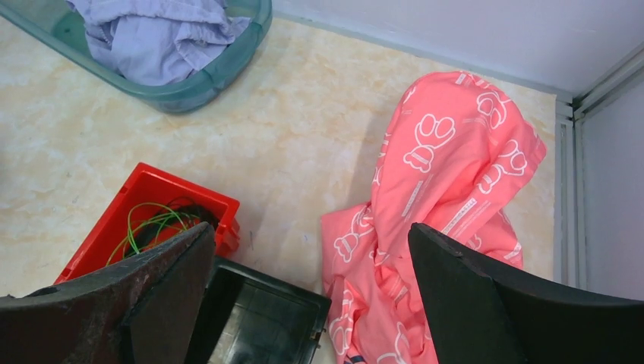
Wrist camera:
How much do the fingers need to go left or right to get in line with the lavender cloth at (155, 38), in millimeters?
left 216 millimeters
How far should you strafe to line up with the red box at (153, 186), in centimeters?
left 18.1 centimeters
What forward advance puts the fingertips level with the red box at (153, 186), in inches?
~5.9 inches
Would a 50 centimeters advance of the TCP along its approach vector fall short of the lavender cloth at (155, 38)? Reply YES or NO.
NO
